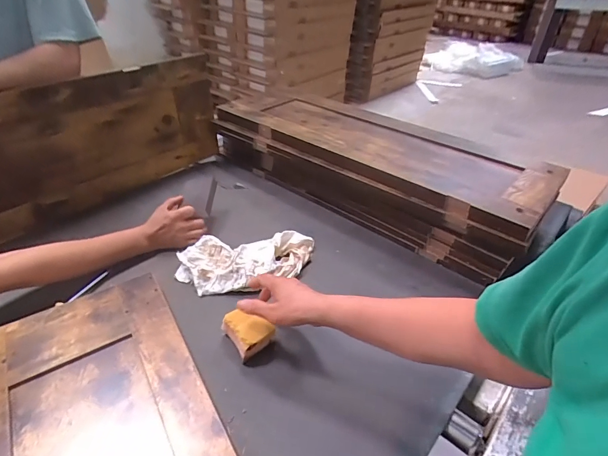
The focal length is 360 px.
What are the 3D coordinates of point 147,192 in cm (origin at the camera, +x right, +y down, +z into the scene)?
(-41.0, -9.3, 95.5)

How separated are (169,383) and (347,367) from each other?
254mm

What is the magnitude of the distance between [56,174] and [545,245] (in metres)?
1.093

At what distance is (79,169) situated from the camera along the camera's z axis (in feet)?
2.744

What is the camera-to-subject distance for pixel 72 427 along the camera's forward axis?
0.447 metres

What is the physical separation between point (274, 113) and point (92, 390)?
779 mm

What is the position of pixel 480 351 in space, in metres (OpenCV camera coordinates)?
(0.189, 0.132, 0.389)

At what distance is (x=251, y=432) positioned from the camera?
46.7 centimetres

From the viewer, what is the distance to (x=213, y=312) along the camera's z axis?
2.067ft

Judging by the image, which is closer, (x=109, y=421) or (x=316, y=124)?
(x=109, y=421)

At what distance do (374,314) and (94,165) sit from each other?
0.757 m

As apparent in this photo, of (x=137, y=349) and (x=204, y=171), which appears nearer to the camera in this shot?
(x=137, y=349)

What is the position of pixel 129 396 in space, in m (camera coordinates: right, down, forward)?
(-0.229, 0.221, 0.479)

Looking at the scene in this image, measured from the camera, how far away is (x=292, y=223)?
2.767 feet

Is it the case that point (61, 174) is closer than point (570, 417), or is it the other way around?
point (570, 417)

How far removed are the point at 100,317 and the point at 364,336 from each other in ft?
1.342

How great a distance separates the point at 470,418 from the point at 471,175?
1.432ft

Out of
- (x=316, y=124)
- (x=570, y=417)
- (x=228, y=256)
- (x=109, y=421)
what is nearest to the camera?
(x=570, y=417)

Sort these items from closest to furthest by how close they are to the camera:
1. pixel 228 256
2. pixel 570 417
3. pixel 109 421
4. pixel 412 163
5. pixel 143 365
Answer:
1. pixel 570 417
2. pixel 109 421
3. pixel 143 365
4. pixel 228 256
5. pixel 412 163

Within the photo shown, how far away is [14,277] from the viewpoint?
593 mm

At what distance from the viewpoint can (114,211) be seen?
0.903 metres

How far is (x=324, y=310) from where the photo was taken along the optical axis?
47.1 cm

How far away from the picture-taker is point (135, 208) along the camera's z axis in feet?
3.040
